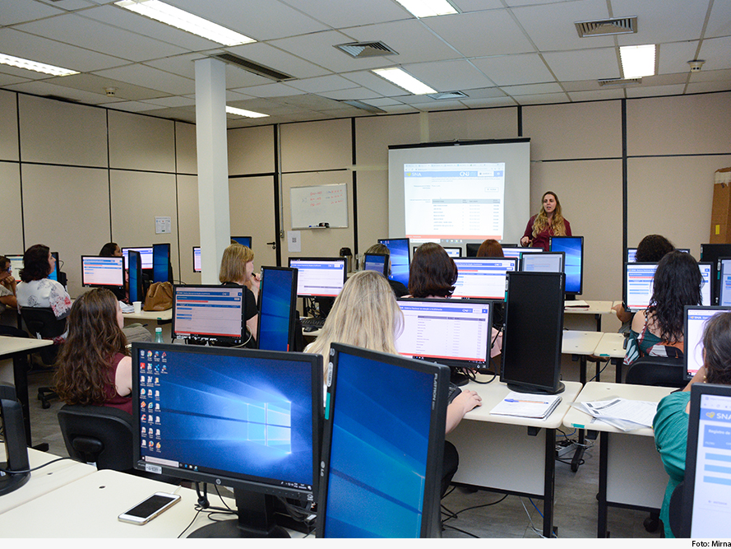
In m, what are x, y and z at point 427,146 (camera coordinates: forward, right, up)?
(8.22, 0.89, 1.84)

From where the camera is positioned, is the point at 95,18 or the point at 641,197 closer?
the point at 95,18

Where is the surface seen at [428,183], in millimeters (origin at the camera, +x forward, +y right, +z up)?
(8243, 919, 1322)

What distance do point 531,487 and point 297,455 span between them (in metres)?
1.75

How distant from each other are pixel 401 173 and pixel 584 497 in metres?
6.02

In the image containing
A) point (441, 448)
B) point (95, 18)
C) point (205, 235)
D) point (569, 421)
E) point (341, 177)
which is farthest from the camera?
point (341, 177)

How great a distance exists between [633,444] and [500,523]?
2.53 ft

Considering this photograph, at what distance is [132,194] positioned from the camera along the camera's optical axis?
821 cm

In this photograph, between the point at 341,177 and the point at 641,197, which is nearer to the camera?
the point at 641,197

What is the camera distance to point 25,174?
22.5 feet

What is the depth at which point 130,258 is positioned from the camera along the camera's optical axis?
622 centimetres

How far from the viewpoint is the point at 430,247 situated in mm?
3106

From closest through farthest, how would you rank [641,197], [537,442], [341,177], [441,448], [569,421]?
[441,448]
[569,421]
[537,442]
[641,197]
[341,177]

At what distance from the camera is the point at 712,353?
1654mm

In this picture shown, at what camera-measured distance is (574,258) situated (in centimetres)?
526

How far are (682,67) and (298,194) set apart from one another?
562 centimetres

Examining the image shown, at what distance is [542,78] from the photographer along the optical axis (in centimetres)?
626

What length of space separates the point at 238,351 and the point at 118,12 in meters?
3.88

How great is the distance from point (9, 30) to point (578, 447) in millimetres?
5303

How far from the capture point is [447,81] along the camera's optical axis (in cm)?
641

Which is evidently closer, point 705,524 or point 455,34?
point 705,524

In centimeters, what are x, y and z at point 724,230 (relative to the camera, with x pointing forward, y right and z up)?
(672, 429, 52)

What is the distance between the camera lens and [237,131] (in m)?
9.70
